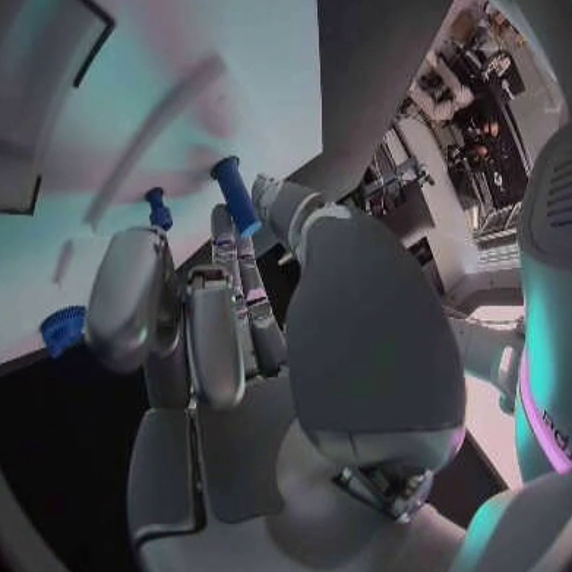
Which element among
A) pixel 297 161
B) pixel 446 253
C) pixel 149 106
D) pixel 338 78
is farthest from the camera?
pixel 446 253

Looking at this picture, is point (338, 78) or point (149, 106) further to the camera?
point (338, 78)

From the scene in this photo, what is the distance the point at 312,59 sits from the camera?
8.2 cm

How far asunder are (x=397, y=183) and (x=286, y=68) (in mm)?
1612

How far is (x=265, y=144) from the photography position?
0.136 metres

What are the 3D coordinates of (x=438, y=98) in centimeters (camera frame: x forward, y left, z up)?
(139.1, -174.2, 167.5)

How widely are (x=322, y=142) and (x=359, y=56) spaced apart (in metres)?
0.098

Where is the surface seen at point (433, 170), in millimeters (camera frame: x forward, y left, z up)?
(2209, -2217, 1342)

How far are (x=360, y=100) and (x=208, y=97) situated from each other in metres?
0.151

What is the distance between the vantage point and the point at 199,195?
13.9 centimetres

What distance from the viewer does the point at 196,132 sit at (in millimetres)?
86

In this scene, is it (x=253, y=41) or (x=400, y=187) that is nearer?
(x=253, y=41)

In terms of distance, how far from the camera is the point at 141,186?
8.9 centimetres

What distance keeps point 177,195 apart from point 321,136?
144 millimetres

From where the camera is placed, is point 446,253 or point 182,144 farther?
point 446,253

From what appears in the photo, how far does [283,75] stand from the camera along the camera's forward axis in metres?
0.085

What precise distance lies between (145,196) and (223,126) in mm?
59

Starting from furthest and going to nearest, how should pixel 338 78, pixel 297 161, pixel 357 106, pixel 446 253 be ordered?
pixel 446 253 > pixel 297 161 > pixel 357 106 > pixel 338 78

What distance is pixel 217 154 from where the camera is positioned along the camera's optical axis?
0.111 m

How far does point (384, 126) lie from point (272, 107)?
0.747ft

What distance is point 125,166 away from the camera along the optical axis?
0.234 feet

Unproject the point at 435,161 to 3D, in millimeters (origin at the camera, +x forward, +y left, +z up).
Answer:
(2170, -2245, 1449)

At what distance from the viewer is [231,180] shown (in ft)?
0.387
